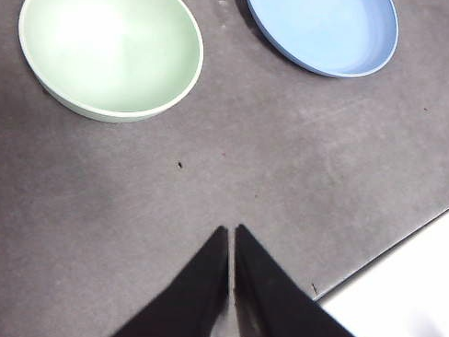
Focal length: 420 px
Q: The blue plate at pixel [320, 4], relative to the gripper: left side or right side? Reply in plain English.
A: The blue plate at pixel [320, 4] lies to the gripper's right.
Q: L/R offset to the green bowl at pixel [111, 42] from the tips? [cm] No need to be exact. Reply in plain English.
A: The left-right offset of the green bowl at pixel [111, 42] with respect to the end effector is 11 cm to the left.
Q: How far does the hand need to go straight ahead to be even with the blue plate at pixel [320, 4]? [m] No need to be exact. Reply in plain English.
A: The gripper's remaining advance to be level with the blue plate at pixel [320, 4] is 0.42 m.
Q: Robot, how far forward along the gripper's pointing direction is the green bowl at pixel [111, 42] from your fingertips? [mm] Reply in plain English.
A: The green bowl at pixel [111, 42] lies ahead of the gripper tips, along the gripper axis, by 269 mm.
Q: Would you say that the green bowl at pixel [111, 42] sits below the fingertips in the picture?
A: No.
